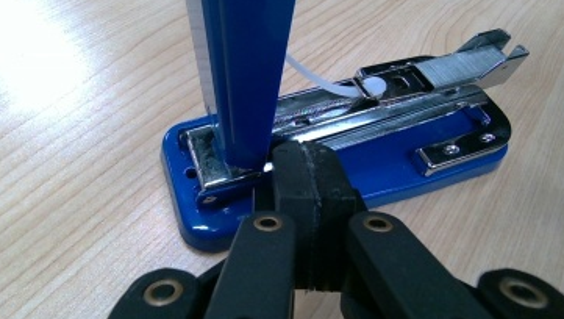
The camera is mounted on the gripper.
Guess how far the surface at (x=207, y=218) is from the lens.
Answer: about 10 centimetres
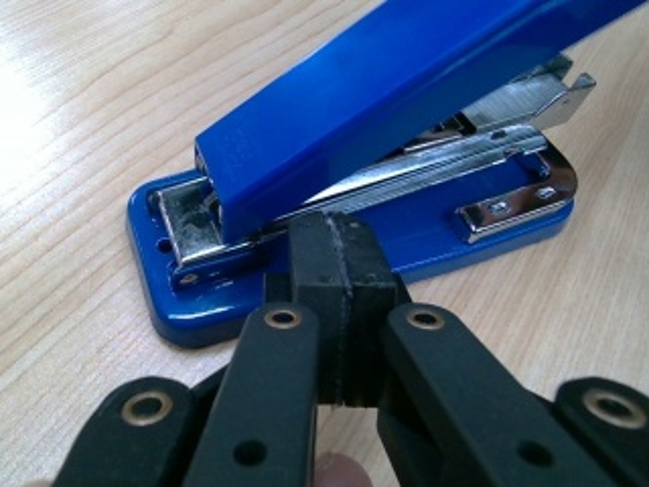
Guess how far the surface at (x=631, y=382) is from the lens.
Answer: about 12 centimetres
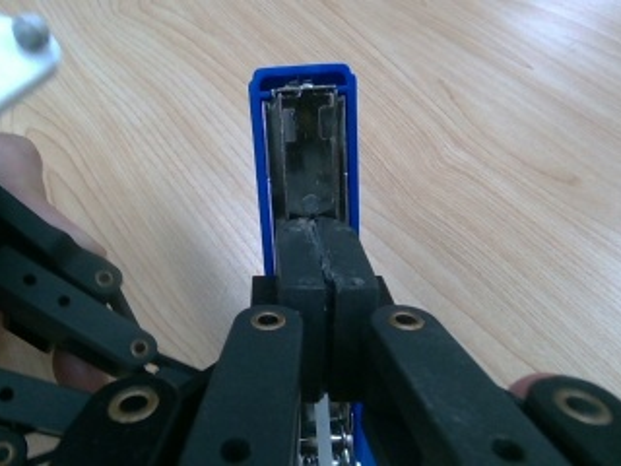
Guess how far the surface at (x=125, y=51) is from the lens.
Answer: about 28 centimetres
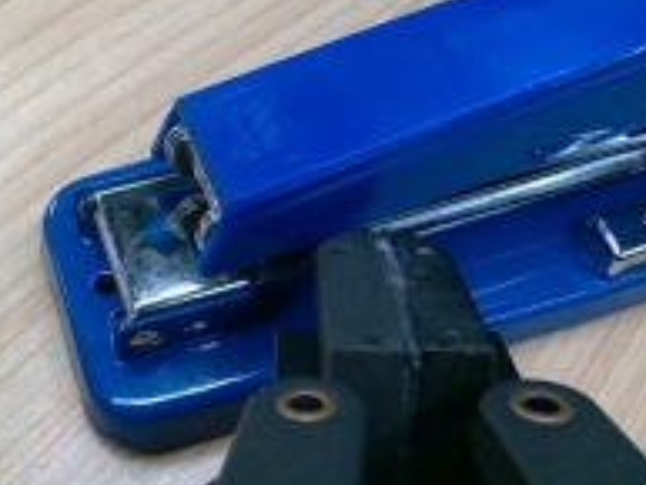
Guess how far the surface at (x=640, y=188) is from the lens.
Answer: about 13 centimetres
